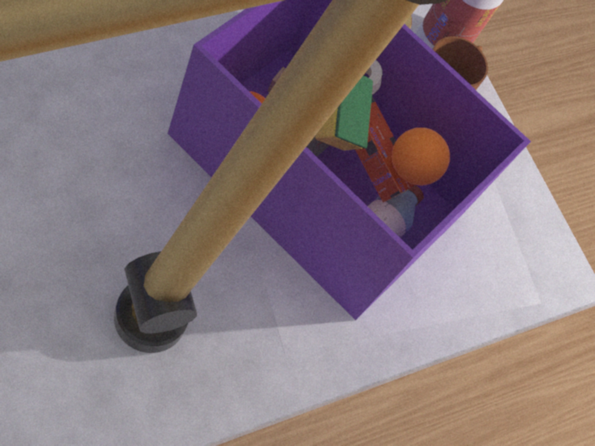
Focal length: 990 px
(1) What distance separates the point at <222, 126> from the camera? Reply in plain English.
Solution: Roughly 130 cm from the viewpoint.
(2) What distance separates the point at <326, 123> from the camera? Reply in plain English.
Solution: Roughly 126 cm from the viewpoint.
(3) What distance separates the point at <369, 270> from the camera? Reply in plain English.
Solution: Roughly 126 cm from the viewpoint.
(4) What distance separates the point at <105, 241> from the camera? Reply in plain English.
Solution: Roughly 132 cm from the viewpoint.
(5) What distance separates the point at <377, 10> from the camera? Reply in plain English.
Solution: Roughly 72 cm from the viewpoint.
